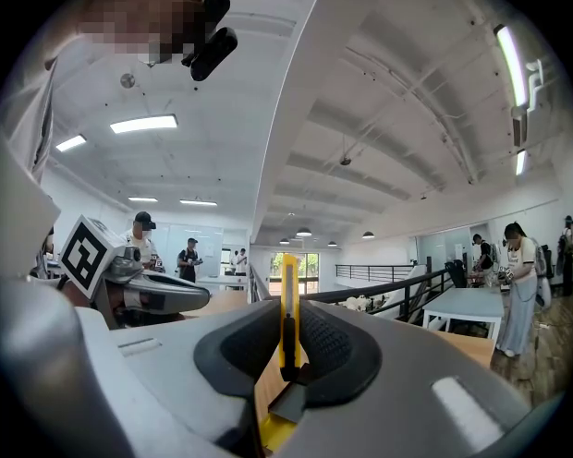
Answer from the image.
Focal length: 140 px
is point (219, 107) further away than 4 metres from cam
Answer yes or no.
Answer:
no
Which lies at a shorter distance from the camera: point (294, 198) or point (223, 160)?
Answer:
point (223, 160)
How far back from the lens is point (296, 162) in m? Just the number.
Answer:
3.33
Could you work out the distance between point (219, 107) and point (219, 237) in m? Just the number.
Answer:
4.15
Estimate how far from the lens point (383, 125) is. In m, please. Just the number.
Answer:
1.93
How far does the camera sit from point (219, 237) in m? Just the number.
Answer:
4.93
